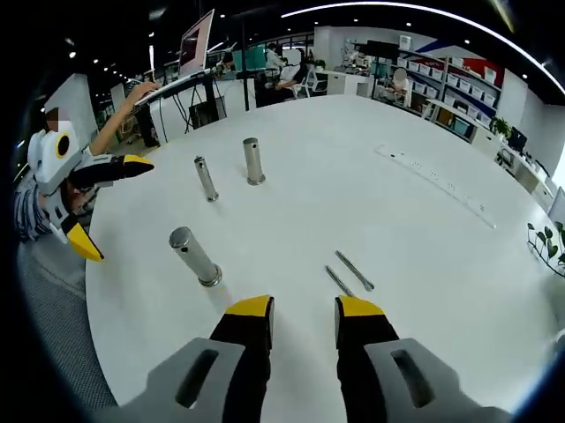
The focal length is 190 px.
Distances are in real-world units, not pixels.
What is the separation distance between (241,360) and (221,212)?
7.68 inches

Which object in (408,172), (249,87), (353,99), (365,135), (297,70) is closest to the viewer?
(408,172)

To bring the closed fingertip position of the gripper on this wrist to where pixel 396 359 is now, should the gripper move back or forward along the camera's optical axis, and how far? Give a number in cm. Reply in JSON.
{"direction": "back", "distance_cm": 8.4}

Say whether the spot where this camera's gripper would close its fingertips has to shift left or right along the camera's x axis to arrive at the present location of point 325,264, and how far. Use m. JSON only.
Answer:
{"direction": "right", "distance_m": 0.026}

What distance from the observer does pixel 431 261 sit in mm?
168

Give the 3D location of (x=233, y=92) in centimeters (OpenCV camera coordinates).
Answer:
(-62.7, -128.1, 155.5)

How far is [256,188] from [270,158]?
3.31 inches

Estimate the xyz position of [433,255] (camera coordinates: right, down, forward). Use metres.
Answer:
(0.167, 0.048, 0.173)

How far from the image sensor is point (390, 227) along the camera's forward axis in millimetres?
203

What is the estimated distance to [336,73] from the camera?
2534mm

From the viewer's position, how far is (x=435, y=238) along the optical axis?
189 mm

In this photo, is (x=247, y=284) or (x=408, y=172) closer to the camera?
(x=247, y=284)

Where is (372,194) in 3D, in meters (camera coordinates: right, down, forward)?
(0.110, -0.029, 0.245)

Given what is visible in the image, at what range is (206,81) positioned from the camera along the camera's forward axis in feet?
1.76

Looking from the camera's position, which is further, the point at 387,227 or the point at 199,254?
the point at 387,227

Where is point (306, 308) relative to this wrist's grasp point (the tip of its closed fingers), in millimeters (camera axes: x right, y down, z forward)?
(7, 18, 19)

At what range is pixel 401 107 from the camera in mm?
3055

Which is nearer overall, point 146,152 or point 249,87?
point 249,87

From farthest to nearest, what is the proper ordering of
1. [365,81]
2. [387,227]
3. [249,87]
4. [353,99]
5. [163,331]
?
[365,81] > [249,87] > [353,99] > [387,227] > [163,331]

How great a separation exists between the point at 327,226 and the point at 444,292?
158 mm

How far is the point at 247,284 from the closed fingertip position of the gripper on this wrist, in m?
0.06

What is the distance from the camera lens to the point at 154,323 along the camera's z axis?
0.394 ft

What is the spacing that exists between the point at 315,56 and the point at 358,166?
552.5cm

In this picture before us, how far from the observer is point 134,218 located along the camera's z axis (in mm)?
215

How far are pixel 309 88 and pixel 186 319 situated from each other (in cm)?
341.8

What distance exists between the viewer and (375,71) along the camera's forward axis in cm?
254.8

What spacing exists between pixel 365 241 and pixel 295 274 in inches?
3.29
